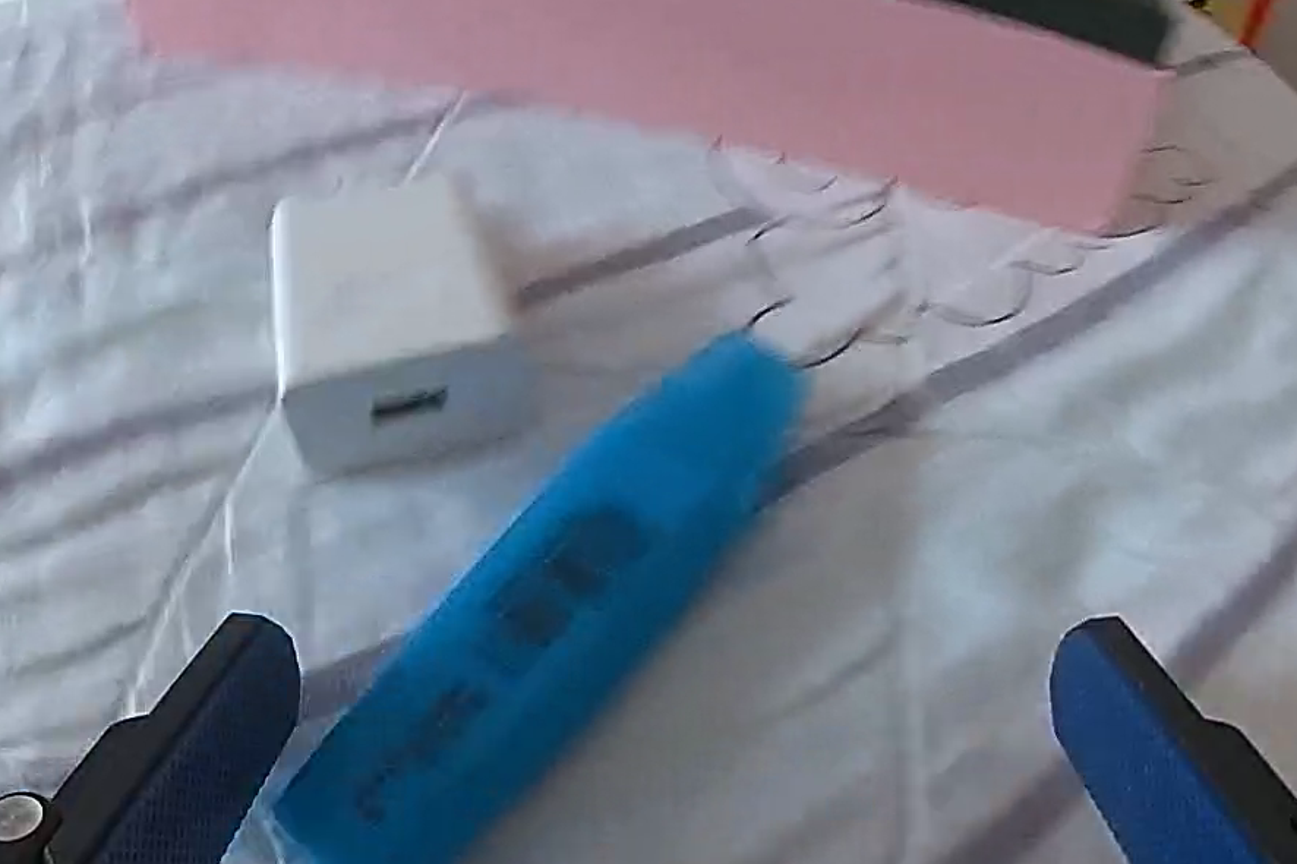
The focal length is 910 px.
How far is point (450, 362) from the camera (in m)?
0.13
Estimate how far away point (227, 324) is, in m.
0.16
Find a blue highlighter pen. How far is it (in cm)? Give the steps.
Pixel: (548, 628)
Opposite edges: (477, 558), (622, 688)
Apparent span = √((622 - 477)² + (688 - 558)²) = 195 px
Actual span ≈ 2.5 cm
Distance from the camera = focal length · actual span / apparent span = 910 · 2.5 / 195 = 11.7 cm
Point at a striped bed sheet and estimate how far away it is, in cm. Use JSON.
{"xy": [833, 833], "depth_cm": 10.5}
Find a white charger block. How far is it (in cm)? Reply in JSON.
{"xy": [394, 321], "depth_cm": 13.5}
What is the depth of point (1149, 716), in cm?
8.2
